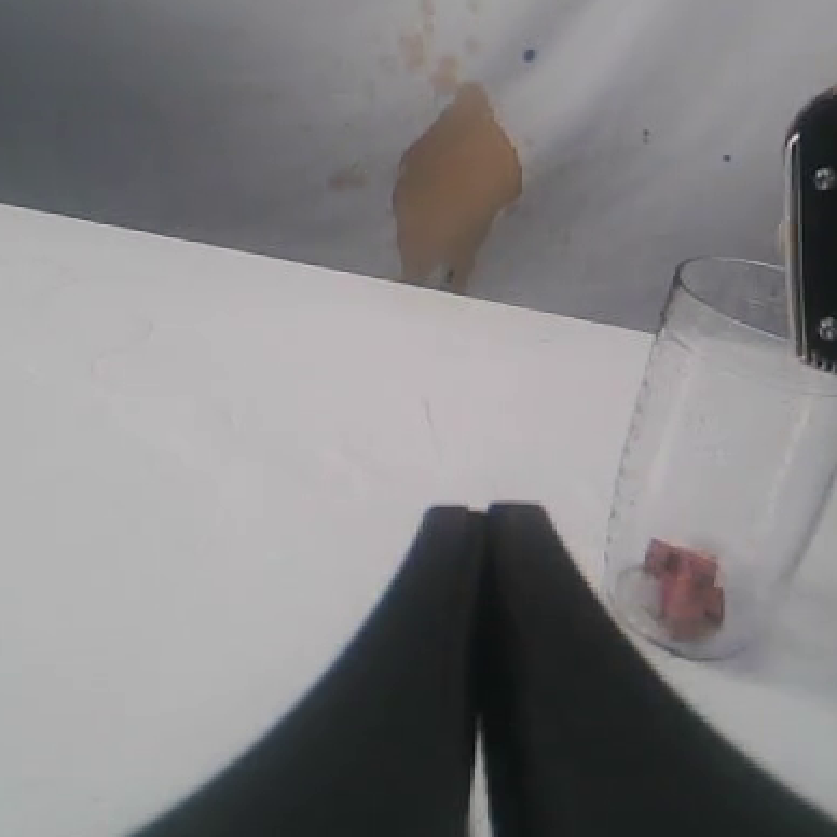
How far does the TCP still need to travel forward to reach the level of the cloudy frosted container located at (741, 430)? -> about 0.248 m
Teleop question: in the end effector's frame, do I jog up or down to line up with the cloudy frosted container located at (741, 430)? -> down
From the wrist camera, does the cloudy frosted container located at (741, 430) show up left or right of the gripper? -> right
